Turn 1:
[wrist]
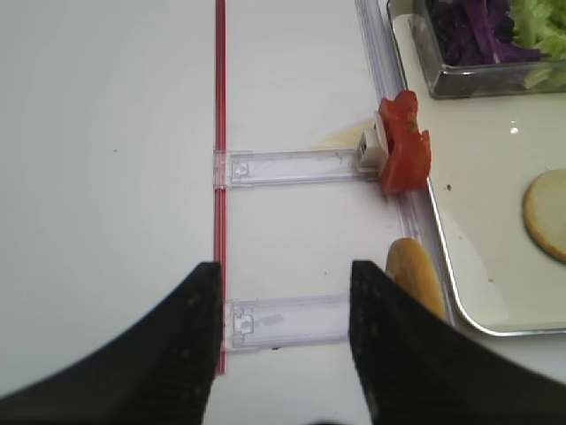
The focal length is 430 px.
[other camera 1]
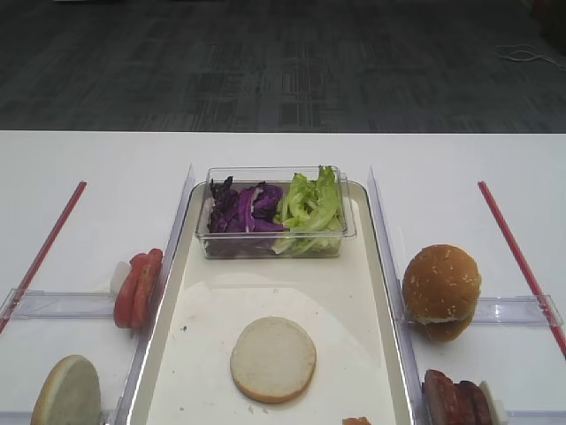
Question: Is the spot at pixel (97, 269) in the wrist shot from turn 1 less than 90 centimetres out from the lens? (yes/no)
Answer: Yes

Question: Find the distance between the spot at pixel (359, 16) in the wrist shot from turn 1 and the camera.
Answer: 49.6 centimetres

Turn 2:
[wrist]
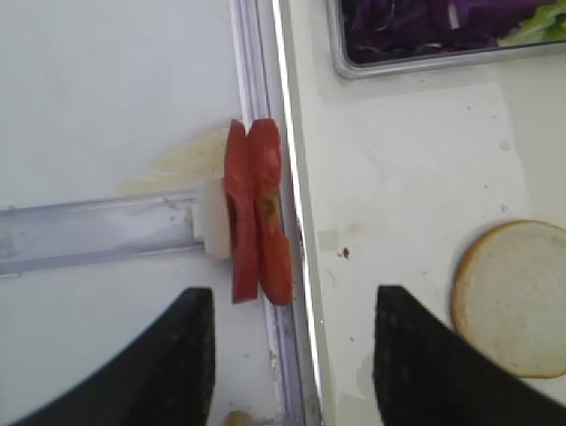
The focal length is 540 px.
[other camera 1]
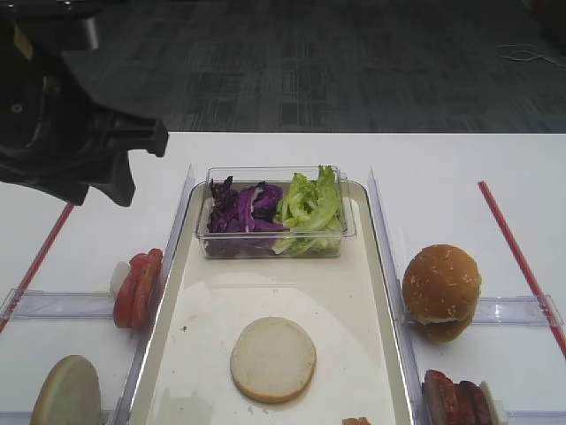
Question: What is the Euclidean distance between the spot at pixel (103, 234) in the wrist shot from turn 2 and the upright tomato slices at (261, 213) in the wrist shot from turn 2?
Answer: 10.5 centimetres

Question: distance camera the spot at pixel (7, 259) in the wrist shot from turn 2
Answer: 30.3 centimetres

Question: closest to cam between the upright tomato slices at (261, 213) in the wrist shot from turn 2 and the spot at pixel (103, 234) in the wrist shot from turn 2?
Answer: The upright tomato slices at (261, 213) in the wrist shot from turn 2

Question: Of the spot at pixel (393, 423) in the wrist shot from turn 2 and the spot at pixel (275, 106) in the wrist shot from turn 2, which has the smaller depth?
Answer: The spot at pixel (393, 423) in the wrist shot from turn 2

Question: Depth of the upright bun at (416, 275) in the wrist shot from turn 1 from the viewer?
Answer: 27.3 centimetres

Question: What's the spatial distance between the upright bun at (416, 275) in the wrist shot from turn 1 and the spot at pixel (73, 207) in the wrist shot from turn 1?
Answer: 29.7 centimetres

